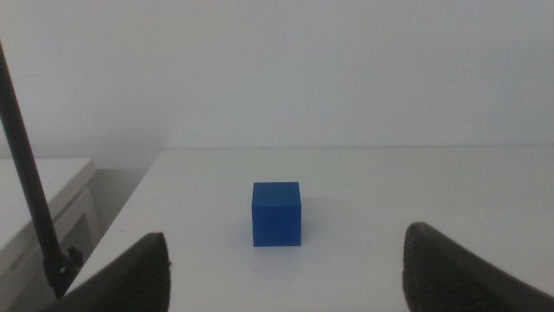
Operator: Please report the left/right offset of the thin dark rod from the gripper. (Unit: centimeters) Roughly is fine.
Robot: 27 left
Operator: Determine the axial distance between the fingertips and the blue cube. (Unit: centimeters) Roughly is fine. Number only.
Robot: 27
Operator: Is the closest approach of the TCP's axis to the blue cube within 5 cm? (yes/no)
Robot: No.
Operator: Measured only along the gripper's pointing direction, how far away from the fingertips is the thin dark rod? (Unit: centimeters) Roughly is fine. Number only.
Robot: 29
